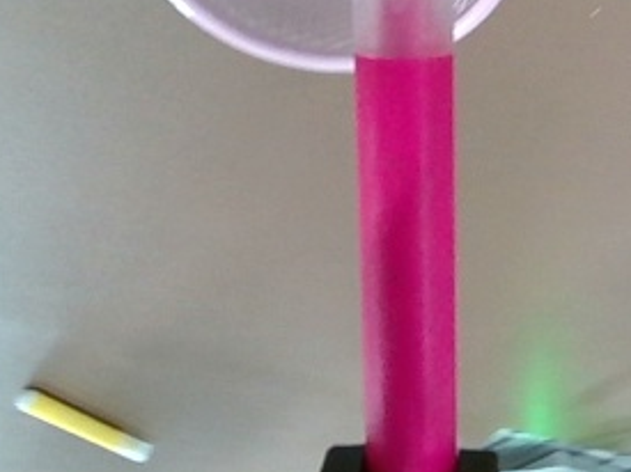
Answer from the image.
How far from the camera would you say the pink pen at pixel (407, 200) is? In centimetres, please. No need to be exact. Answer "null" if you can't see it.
around 13 centimetres
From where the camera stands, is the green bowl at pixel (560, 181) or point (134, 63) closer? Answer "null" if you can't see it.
null
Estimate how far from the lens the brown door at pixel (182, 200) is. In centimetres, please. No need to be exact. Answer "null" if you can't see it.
null
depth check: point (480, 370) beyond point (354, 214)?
yes
